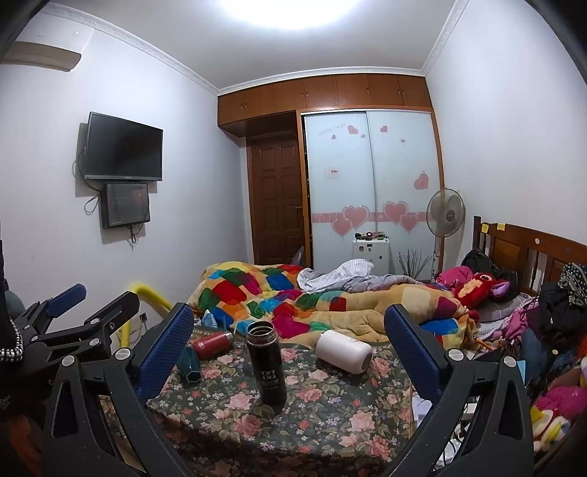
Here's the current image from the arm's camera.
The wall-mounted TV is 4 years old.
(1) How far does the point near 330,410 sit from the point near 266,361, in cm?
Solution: 19 cm
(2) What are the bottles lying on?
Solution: A floral-patterned cloth
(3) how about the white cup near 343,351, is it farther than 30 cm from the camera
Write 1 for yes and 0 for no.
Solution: 1
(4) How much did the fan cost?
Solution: Can't tell from the photo
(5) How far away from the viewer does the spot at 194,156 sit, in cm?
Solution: 208 cm
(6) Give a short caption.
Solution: Robot grippers in a cluttered bedroom
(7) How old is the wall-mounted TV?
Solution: 4 years
